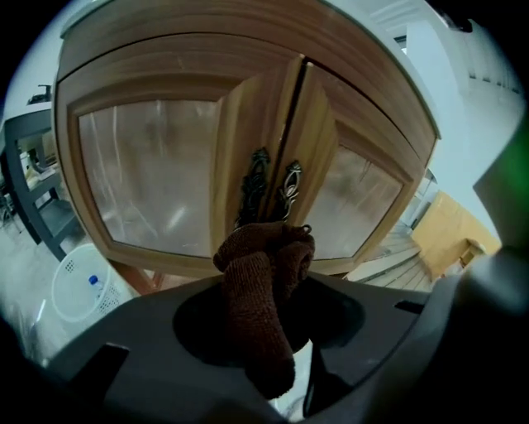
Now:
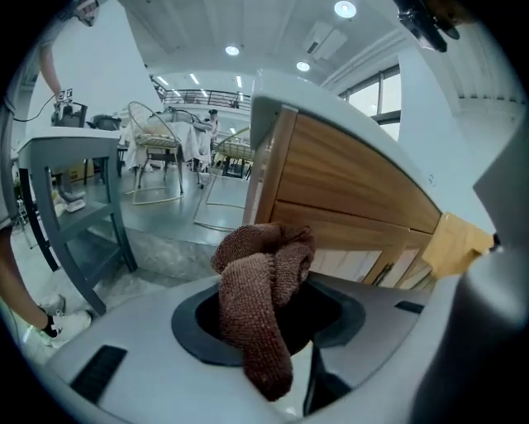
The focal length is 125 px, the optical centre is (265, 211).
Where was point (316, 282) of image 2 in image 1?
on the gripper
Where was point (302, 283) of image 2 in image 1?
on the gripper
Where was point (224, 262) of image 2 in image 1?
on the gripper
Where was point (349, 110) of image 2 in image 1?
out of view
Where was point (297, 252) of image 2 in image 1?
on the gripper
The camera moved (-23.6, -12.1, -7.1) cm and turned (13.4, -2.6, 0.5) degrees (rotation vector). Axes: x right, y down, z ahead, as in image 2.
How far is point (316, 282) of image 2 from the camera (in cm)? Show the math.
In image 1: it moves with the camera, so can't triangulate
Depth ≈ 7.6 cm
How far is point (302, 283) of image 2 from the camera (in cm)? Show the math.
In image 1: it moves with the camera, so can't triangulate
Depth ≈ 8.0 cm
